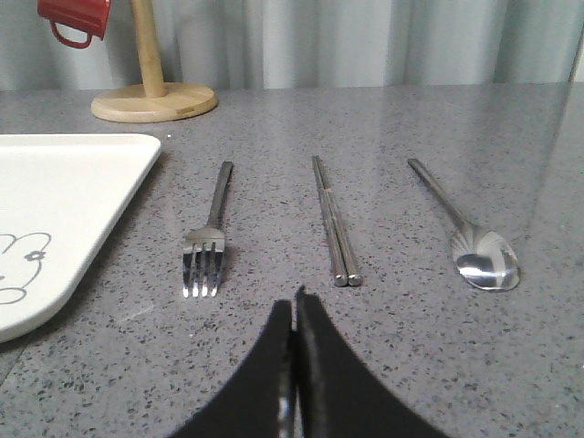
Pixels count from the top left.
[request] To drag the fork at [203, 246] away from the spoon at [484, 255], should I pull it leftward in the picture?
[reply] yes
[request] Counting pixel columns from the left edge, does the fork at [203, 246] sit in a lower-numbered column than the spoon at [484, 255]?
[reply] yes
